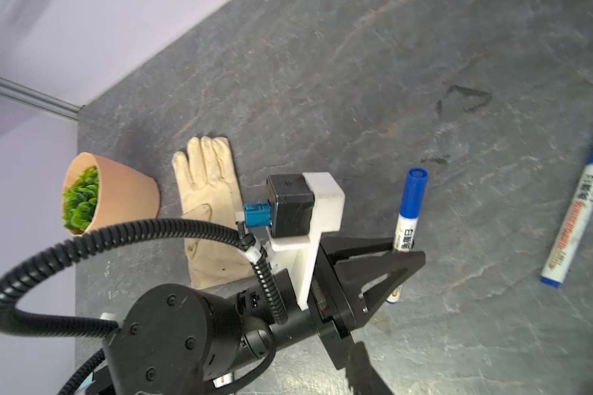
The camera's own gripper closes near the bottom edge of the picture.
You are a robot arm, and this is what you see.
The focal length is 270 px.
<question>Give me the fingertip distance to the blue cap @ (x=417, y=175). Answer in meters.</question>
<answer>0.153 meters.</answer>
<question>What's the left-right separation from the fingertips to the cream glove @ (x=209, y=189), in meters?</question>
<answer>0.111 meters to the left.</answer>
<question>What is the depth gap between the gripper fingertips and the cream glove @ (x=209, y=189), along the approach direction only, in meters?</question>
<answer>0.376 meters.</answer>
